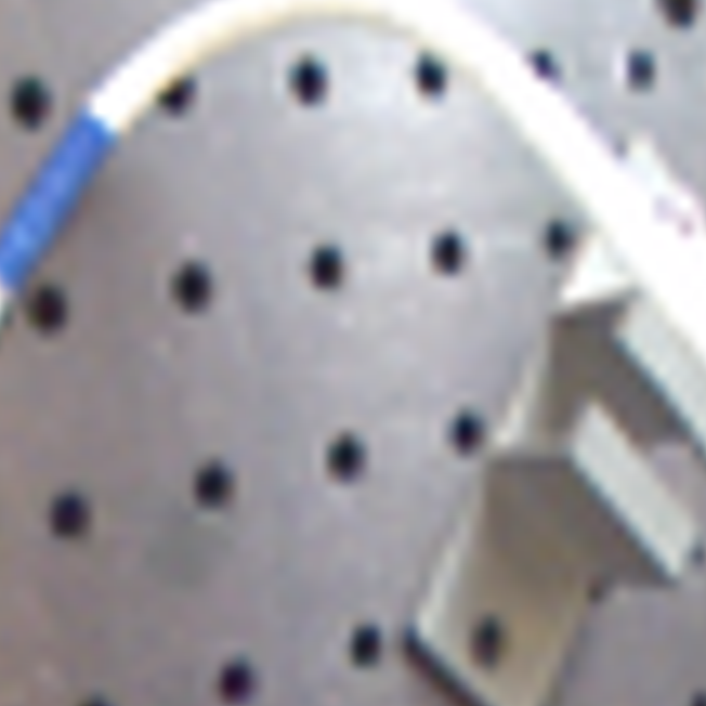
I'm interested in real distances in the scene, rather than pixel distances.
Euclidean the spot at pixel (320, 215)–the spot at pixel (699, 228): 83 millimeters.
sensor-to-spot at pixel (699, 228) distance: 270 millimeters.
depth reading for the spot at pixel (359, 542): 233 millimeters.
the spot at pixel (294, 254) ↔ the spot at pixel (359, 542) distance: 38 millimeters.
